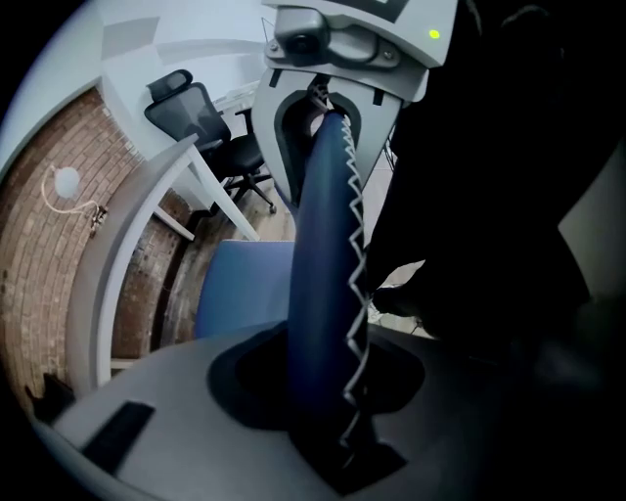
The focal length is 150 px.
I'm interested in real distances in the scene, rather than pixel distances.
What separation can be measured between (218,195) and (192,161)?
7.64 inches

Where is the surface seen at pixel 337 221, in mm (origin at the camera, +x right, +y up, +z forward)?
(10, 12, 61)

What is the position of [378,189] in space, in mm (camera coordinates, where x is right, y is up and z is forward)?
(536, 502, 1120)

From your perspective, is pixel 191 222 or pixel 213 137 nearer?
pixel 213 137

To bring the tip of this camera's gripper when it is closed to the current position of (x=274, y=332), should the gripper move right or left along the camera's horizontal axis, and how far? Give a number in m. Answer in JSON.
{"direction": "left", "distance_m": 0.031}

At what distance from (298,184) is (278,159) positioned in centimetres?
2.5

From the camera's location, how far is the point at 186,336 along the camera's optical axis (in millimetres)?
753

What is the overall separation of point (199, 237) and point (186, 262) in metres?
0.24

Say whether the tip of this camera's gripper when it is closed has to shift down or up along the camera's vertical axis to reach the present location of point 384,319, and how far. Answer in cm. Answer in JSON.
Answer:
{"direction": "down", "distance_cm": 33.5}

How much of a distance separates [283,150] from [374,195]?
118.1 centimetres

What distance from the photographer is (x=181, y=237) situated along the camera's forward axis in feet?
3.32

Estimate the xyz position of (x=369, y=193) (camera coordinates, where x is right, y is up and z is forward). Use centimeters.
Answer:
(45.0, 45.6, 110.9)

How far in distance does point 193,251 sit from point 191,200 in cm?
44.6

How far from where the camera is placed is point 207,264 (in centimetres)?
98.3

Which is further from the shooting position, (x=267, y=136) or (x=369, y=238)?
(x=369, y=238)

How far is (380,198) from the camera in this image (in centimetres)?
107.7

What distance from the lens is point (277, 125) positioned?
82 mm

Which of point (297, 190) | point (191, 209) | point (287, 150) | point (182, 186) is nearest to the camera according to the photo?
point (287, 150)

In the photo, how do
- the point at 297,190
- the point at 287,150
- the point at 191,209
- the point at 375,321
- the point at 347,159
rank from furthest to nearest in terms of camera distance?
1. the point at 191,209
2. the point at 375,321
3. the point at 297,190
4. the point at 287,150
5. the point at 347,159

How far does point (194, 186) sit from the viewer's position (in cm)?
92.2

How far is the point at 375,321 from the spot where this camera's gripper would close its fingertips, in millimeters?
771

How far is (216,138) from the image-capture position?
0.82 m

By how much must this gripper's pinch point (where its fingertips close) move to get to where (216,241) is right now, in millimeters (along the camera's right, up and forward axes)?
(-787, 121, 951)

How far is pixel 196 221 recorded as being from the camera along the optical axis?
1156mm

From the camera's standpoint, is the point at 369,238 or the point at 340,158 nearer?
the point at 340,158

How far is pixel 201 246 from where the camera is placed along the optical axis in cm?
106.0
